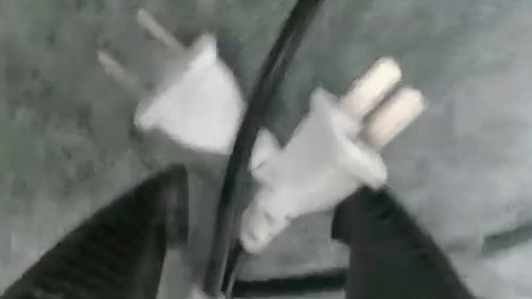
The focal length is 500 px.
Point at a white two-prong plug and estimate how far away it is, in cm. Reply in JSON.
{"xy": [330, 158], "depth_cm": 12.3}
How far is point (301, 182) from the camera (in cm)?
12.7
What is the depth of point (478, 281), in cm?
15.5
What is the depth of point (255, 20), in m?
0.123
